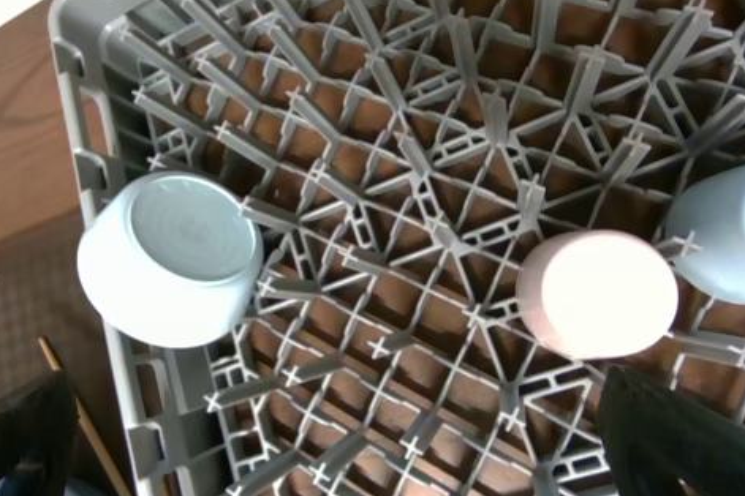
Which way the grey rack located at [450, 101] moves to reach the small white bowl located at [168, 258], left or right in the image: left.
The small white bowl located at [168, 258] is the target; the vertical direction the grey rack located at [450, 101] needs to travel in the image is down.
